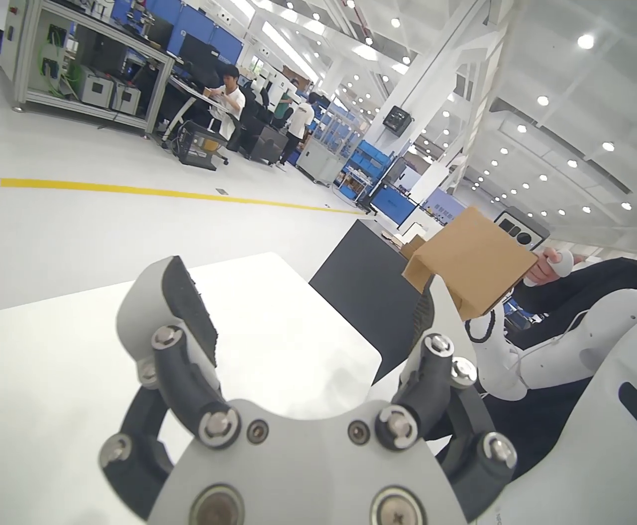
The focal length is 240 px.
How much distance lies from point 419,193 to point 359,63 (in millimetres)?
3652

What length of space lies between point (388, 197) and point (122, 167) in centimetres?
553.4

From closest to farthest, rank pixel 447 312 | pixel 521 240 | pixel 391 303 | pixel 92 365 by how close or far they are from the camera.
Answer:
pixel 447 312, pixel 521 240, pixel 92 365, pixel 391 303

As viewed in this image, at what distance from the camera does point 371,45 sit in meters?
5.620

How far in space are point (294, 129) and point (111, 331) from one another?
515.8 centimetres

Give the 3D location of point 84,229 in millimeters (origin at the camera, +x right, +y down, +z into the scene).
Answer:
(-1328, -210, 1319)

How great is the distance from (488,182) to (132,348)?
8337 millimetres

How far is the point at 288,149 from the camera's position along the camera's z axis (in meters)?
5.073

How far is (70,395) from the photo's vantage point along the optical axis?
13.03 inches

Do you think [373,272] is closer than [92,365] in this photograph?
No

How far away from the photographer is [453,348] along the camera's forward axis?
0.270ft

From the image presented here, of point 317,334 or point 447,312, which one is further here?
point 317,334

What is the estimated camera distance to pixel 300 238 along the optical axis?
120.15 inches

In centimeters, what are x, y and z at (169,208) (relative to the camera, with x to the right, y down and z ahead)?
(-118.0, -48.2, 194.4)

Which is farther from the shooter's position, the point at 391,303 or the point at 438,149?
the point at 438,149

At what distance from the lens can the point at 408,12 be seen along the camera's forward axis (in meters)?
4.133

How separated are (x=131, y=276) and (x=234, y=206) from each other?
1.557 meters

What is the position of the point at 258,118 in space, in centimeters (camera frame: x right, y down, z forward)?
(-90.7, -253.1, 399.1)

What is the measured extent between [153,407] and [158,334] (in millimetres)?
26

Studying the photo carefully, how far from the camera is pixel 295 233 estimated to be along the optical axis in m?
3.036

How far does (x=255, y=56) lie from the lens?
224.81 inches

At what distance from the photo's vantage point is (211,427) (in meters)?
0.055

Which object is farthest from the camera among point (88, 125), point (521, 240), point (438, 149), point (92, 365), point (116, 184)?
point (438, 149)
